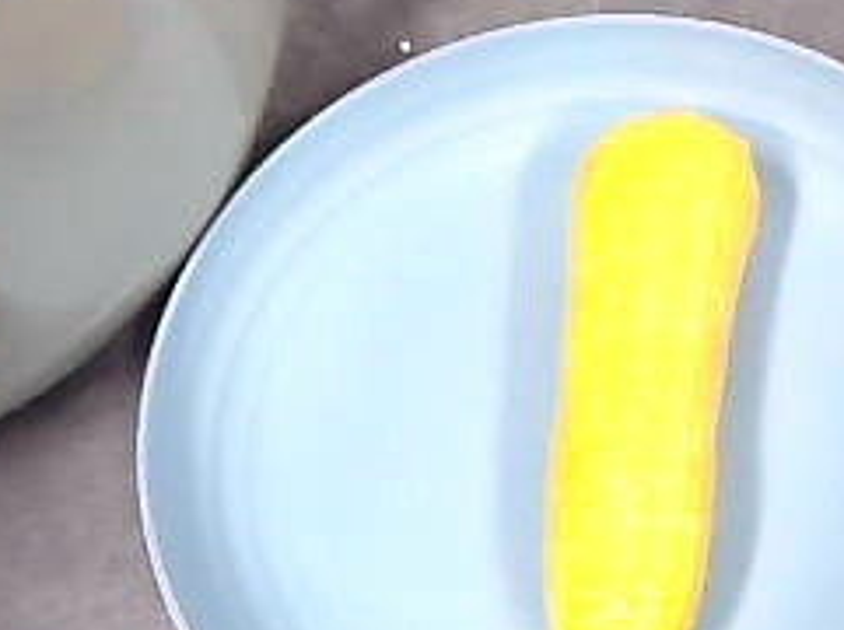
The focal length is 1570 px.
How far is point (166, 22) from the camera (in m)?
0.34
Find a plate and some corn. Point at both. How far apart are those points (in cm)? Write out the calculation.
Plate: at (348, 463), depth: about 36.9 cm
Corn: at (653, 400), depth: about 32.3 cm
Offset in the image plane: about 6.5 cm
Depth offset = 36.9 - 32.3 = 4.6 cm
Straight-line distance = sqrt(offset in the image plane^2 + depth offset^2) = sqrt(6.5^2 + 4.6^2) = 8.0 cm
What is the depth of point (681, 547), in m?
0.31
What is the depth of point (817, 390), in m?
0.35
